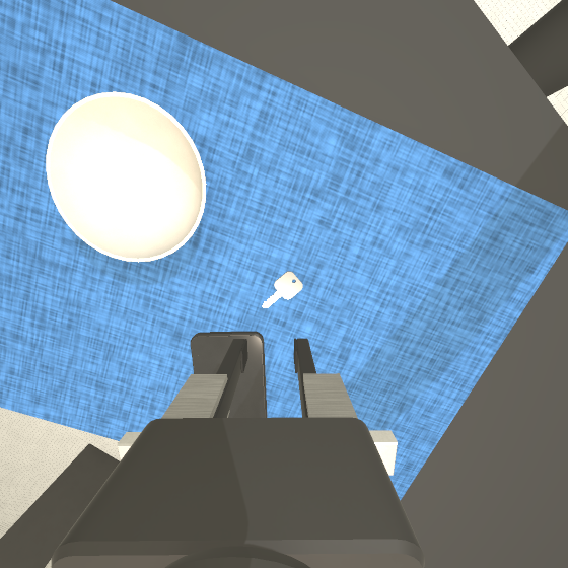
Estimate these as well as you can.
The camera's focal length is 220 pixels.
Range to the point at (436, 237) (inches)?
8.3 in

What's the length of the vector from the key at (284, 288) to the bowl at (126, 176) (inches)?
6.9 in

I'd like the distance from the camera to the point at (236, 49). Use inches.
7.0 in

What is the depth value of the bowl at (126, 176) (inches)?
7.6 in

Estimate the true distance between the point at (436, 237) and the point at (189, 100). Use inches.
10.1 in

Give me the range from the camera to the key at (284, 288). Use inches.
8.5 in

Is the point at (69, 103) nearer than 5 in to the camera or not? Reply YES or NO.
NO

